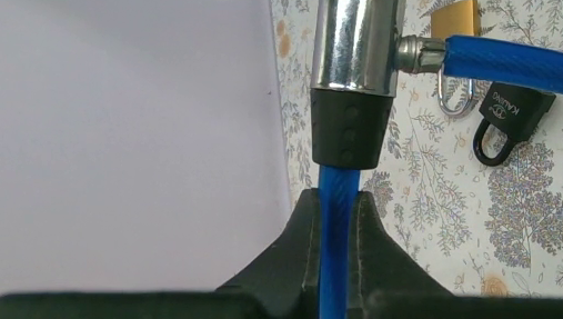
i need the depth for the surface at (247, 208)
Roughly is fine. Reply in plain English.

By my estimate, the surface at (247, 208) is 76 cm from the camera.

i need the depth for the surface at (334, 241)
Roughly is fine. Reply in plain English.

By my estimate, the surface at (334, 241) is 10 cm from the camera.

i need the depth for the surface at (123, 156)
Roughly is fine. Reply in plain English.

By my estimate, the surface at (123, 156) is 70 cm from the camera.

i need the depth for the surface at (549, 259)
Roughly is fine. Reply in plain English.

By my estimate, the surface at (549, 259) is 38 cm from the camera.

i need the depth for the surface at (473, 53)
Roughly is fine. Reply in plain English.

By my estimate, the surface at (473, 53) is 13 cm from the camera.

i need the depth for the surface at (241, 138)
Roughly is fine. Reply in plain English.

By my estimate, the surface at (241, 138) is 79 cm from the camera.

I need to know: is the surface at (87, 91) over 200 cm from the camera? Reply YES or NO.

NO.

